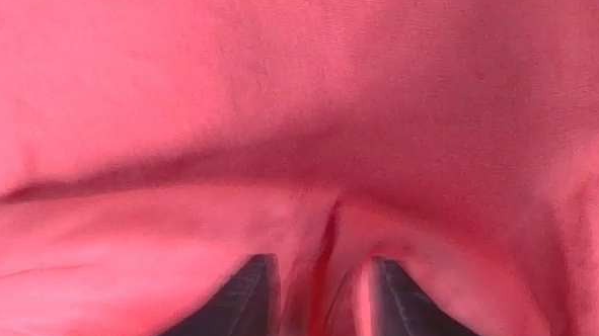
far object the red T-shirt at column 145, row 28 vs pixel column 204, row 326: The red T-shirt at column 145, row 28.
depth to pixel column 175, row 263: 22.2 cm.
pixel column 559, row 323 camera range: 18.8 cm.
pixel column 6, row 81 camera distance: 21.6 cm.
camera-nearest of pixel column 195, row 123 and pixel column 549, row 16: Pixel column 549, row 16.
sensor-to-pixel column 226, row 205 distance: 20.9 cm.
